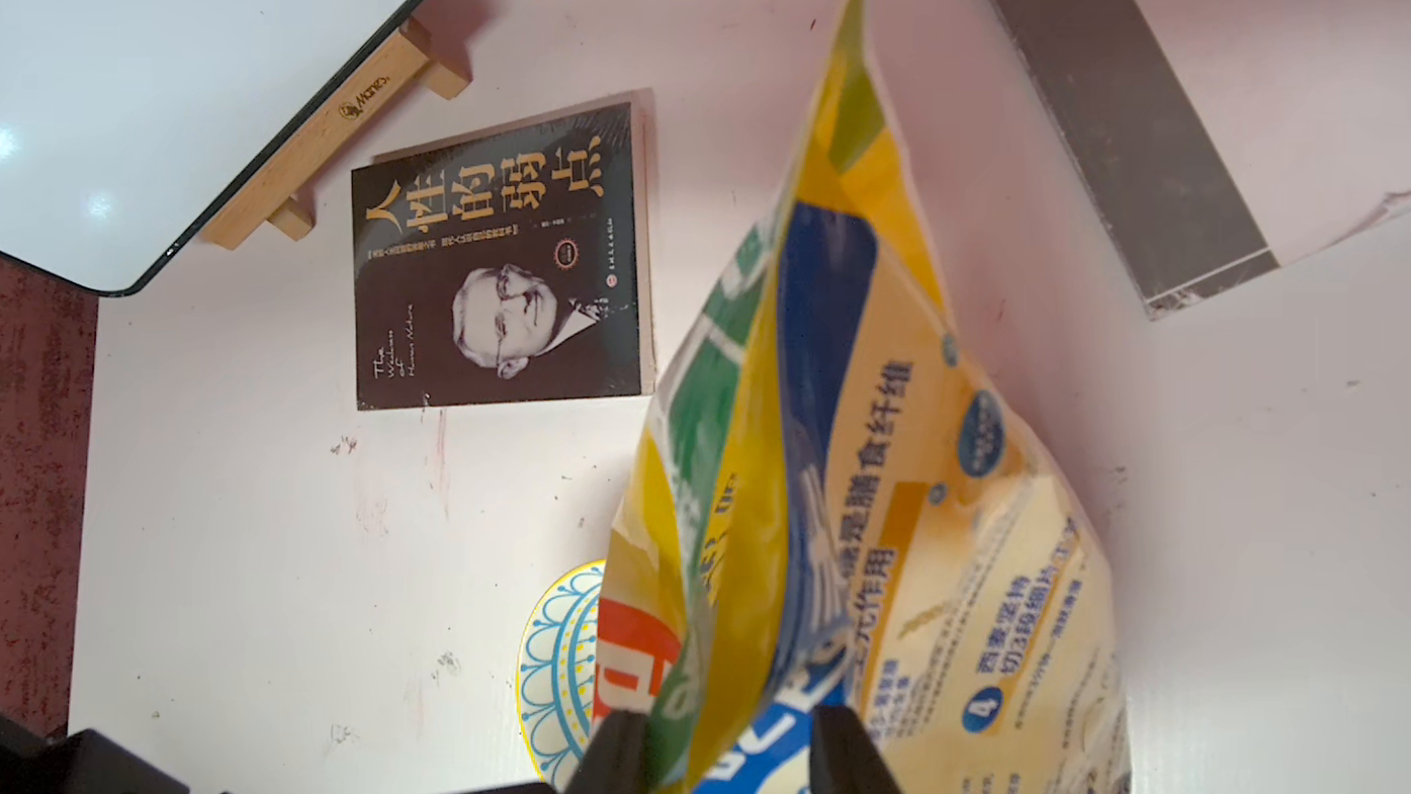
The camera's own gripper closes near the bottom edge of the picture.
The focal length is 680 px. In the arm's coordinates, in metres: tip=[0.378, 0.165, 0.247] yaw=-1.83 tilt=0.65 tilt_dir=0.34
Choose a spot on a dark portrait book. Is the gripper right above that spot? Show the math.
Dark portrait book: at (501, 218)
Going straight down, the gripper lands at: (726, 749)
Offset right in the image ≈ -0.233 m
Offset up in the image ≈ 0.145 m
Image right, in the arm's axes = (cos(yaw), sin(yaw)) = (cos(-1.83), sin(-1.83)) = (-0.256, -0.967)
Image up, in the arm's axes = (-sin(yaw), cos(yaw)) = (0.967, -0.256)
Move = offset right × image right + offset up × image up = -0.233 × (-0.256, -0.967) + 0.145 × (0.967, -0.256) = (0.200, 0.188) m
New position = tip + move = (0.378, 0.165) + (0.200, 0.188) = (0.578, 0.353) m
Distance to move = √(0.200² + 0.188²) = 0.274 m
Lined up (within 0.02 m)? 0.274 ≥ 0.02, so no
